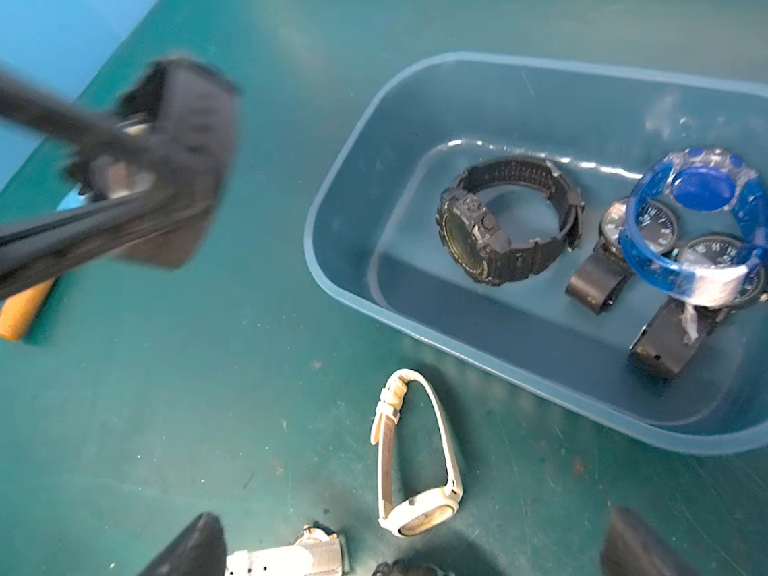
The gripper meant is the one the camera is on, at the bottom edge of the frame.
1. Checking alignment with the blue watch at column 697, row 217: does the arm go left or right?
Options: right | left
right
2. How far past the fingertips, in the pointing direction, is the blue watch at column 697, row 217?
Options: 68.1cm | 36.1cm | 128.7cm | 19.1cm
19.1cm
